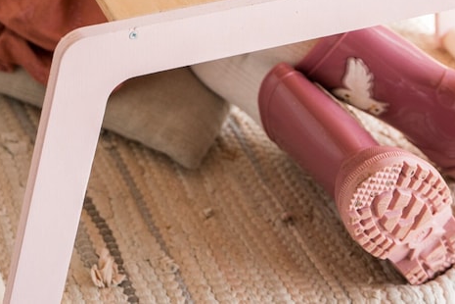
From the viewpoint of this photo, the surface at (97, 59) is 93.7 cm away.
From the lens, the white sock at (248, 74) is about 121.3 cm away.
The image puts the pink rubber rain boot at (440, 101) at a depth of 117.0 cm.
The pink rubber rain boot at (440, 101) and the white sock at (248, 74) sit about 15.7 cm from each other.
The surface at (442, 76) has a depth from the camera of 117.1 cm.
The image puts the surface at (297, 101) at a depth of 115.3 cm.
